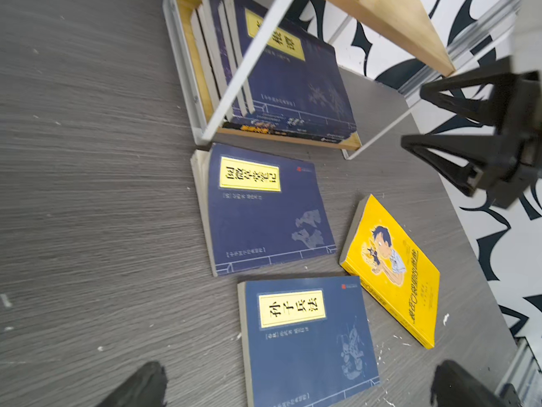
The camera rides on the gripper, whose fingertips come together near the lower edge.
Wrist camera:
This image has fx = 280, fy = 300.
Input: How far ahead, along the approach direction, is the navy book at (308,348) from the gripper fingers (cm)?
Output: 16.1
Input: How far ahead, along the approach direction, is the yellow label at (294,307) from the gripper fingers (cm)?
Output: 18.6
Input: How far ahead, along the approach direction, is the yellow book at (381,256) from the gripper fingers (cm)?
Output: 31.8
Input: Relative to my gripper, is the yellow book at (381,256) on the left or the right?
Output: right
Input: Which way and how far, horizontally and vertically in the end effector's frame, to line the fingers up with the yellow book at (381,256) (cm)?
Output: right: 13.9, down: 16.7
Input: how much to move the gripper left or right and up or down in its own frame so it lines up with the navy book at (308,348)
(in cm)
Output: right: 1.4, down: 17.8
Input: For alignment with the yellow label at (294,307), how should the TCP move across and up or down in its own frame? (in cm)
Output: left: 0.1, down: 14.3
